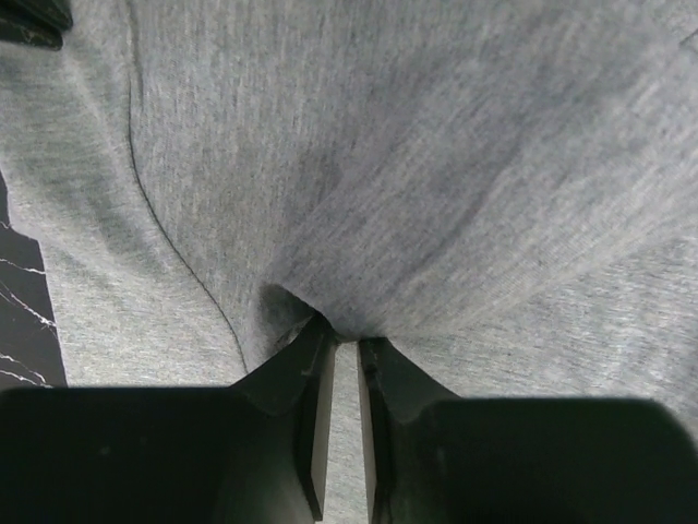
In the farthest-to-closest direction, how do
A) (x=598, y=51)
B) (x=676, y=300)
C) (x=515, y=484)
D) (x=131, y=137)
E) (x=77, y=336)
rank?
1. (x=77, y=336)
2. (x=131, y=137)
3. (x=676, y=300)
4. (x=598, y=51)
5. (x=515, y=484)

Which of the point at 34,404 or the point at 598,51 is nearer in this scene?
the point at 34,404

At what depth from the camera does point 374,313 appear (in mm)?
138

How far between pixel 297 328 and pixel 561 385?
91mm

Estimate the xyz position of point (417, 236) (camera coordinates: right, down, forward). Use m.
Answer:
(0.020, -0.009, 0.126)

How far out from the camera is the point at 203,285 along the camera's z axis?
16.0 centimetres

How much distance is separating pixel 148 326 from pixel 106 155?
0.074 meters

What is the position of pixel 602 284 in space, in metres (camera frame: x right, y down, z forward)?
(0.074, 0.005, 0.123)

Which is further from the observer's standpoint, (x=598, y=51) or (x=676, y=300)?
(x=676, y=300)

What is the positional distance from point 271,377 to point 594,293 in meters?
0.097

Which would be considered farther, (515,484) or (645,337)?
(645,337)

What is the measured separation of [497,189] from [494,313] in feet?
0.135

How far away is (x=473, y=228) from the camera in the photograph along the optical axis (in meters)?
0.120

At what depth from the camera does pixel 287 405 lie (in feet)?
0.225

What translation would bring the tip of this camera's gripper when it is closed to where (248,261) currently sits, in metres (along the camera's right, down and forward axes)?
(-0.034, -0.021, 0.001)

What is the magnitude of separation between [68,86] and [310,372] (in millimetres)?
127

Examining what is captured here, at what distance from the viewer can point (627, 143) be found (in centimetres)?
10.3

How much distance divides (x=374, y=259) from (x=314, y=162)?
0.114 ft

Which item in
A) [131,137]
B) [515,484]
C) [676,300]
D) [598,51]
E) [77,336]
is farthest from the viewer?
[77,336]

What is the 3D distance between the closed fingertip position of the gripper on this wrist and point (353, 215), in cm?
4.0

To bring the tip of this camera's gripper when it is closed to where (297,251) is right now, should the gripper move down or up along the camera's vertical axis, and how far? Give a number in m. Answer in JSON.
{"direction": "up", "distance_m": 0.024}

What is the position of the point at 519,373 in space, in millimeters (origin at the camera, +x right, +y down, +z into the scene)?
(57, 36, 143)

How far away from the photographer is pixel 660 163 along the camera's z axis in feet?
0.336

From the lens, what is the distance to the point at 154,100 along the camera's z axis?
13.2cm

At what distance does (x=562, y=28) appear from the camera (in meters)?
0.098

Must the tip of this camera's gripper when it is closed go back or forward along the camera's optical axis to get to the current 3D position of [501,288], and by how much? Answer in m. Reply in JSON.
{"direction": "back", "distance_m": 0.022}

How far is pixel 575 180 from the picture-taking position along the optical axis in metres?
0.109
